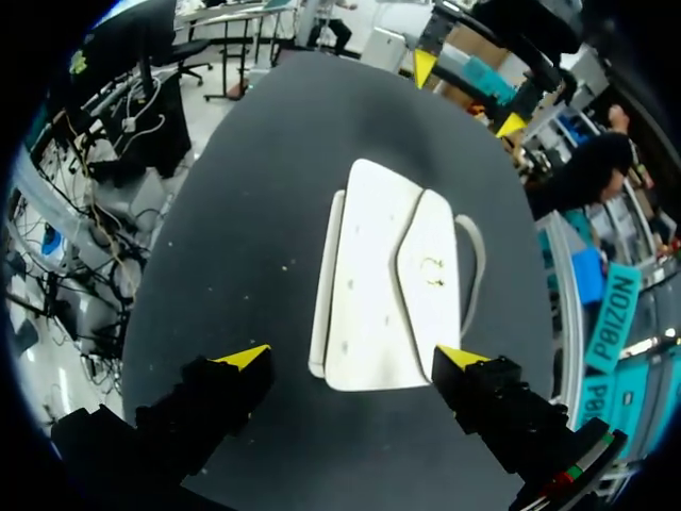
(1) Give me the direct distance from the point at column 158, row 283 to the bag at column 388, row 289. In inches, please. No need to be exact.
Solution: About 8 inches
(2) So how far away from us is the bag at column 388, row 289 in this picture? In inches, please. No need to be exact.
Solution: About 7 inches
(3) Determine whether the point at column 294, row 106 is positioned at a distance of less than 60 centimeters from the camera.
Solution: Yes
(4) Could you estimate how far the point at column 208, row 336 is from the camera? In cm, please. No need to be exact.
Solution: About 16 centimeters
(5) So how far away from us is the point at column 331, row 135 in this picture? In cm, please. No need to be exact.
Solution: About 29 centimeters
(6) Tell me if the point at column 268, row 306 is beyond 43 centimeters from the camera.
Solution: No
